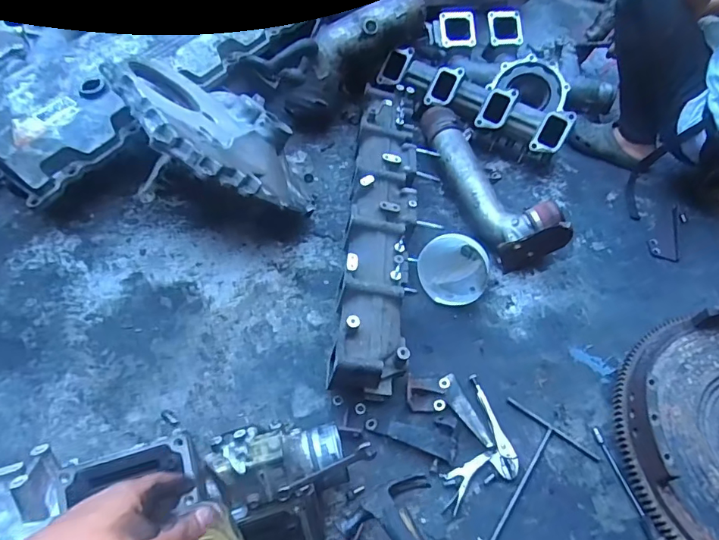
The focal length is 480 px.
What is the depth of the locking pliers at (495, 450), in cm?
85.7
